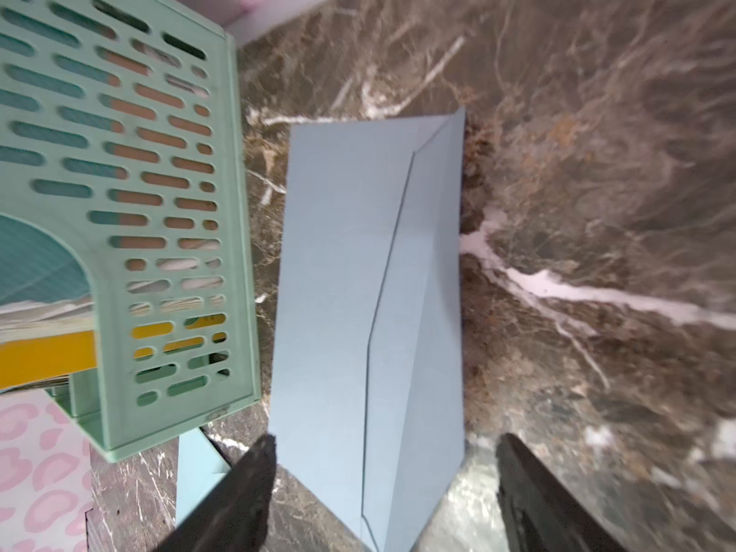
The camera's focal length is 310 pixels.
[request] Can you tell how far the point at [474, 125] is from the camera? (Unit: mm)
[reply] approximately 129mm
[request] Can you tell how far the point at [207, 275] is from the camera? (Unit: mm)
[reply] approximately 216mm
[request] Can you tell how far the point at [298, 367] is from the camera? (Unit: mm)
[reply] approximately 209mm
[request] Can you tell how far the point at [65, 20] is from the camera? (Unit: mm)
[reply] approximately 167mm
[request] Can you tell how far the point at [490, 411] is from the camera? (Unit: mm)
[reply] approximately 131mm
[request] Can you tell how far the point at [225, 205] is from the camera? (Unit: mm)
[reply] approximately 227mm
